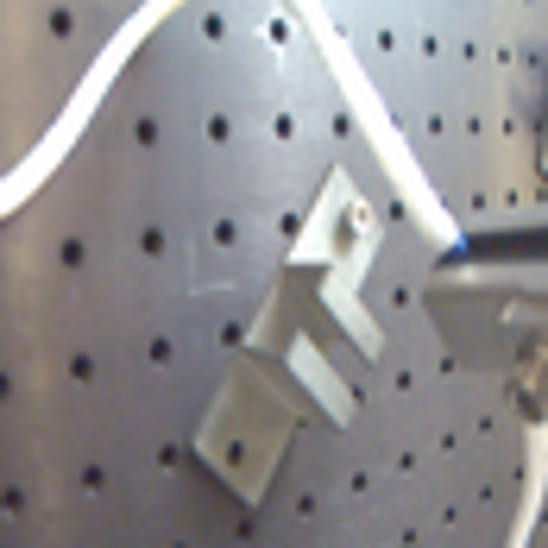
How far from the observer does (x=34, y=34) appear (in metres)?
0.172

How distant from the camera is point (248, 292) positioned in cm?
21.3

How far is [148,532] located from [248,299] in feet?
0.210

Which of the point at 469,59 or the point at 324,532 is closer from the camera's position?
the point at 324,532

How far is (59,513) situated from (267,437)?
0.070 m

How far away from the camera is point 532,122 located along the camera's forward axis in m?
0.296

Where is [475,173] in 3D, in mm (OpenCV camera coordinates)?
(86, -33, 273)

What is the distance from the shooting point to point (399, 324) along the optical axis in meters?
0.249

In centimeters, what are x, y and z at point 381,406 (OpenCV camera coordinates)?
(4.0, 3.7, 24.5)

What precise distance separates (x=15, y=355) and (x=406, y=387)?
5.84 inches

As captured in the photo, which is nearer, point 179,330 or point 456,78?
point 179,330

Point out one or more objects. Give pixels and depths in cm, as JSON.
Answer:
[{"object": "grey metal bracket", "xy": [305, 355], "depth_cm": 19.0}]

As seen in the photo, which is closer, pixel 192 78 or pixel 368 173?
pixel 192 78

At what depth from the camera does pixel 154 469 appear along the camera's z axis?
0.641 ft

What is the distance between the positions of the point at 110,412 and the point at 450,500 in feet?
0.501

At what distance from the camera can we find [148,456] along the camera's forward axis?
19.4 centimetres

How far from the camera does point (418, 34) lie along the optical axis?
25.3cm

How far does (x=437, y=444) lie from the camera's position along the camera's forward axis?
0.863 feet
